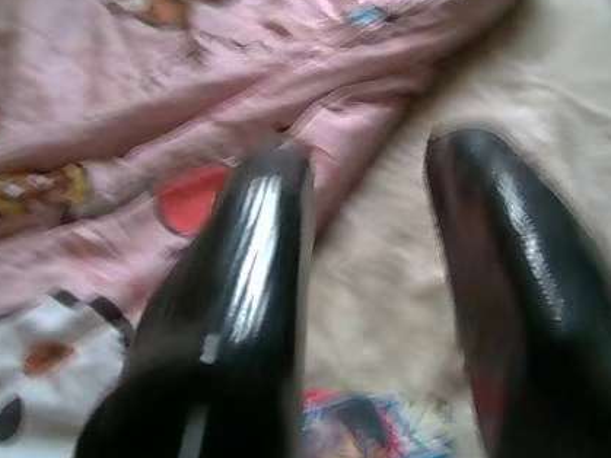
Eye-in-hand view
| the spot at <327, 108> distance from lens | 18.9 inches |
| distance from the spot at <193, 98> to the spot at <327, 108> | 4.5 inches |
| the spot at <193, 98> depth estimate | 19.6 inches |
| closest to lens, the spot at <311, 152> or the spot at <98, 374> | The spot at <98, 374> |
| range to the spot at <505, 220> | 2.7 inches |
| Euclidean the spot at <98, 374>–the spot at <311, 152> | 8.2 inches |
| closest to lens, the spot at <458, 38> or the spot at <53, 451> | The spot at <53, 451> |
